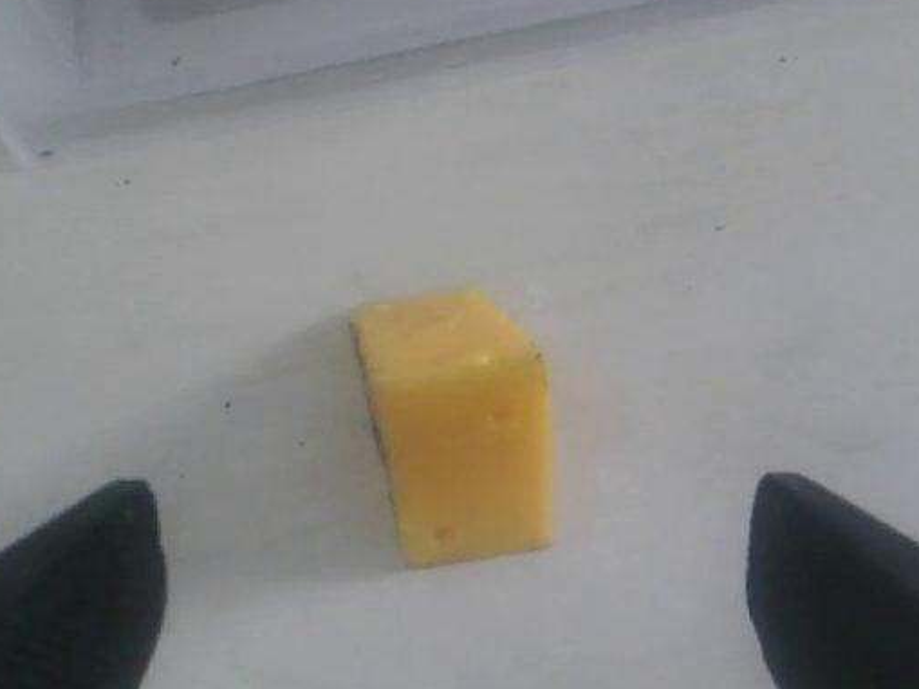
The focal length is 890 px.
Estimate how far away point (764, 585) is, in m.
0.12
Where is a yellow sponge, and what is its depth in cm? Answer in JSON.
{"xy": [452, 421], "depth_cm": 15.8}
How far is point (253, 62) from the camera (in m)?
0.26
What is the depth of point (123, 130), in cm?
26.5
